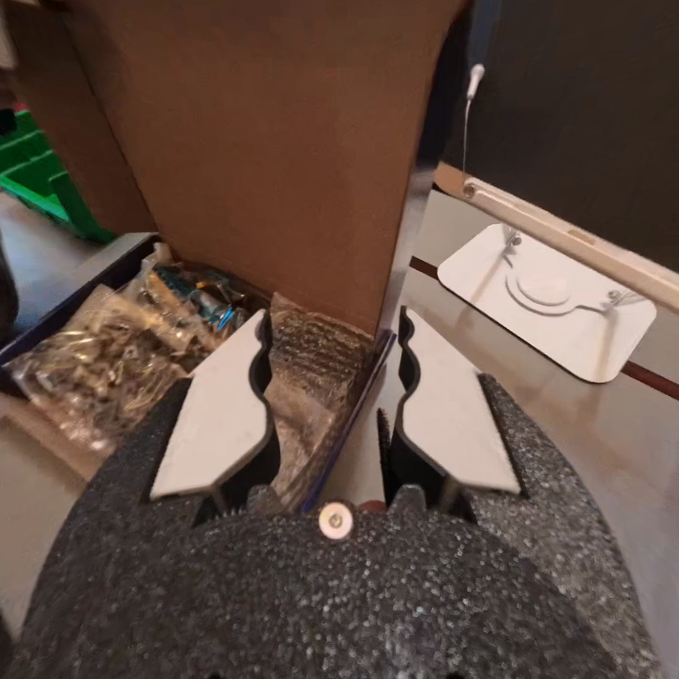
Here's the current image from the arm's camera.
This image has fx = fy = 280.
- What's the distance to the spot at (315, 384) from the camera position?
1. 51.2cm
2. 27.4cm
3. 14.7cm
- 2.
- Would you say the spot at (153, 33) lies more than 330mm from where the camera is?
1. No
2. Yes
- 1.
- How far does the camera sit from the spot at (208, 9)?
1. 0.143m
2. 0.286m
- 1.
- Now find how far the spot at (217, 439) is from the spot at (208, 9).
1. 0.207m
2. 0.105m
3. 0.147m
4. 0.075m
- 1.
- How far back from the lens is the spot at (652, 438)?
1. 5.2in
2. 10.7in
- 2.
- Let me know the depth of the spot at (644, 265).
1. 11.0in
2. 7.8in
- 2.
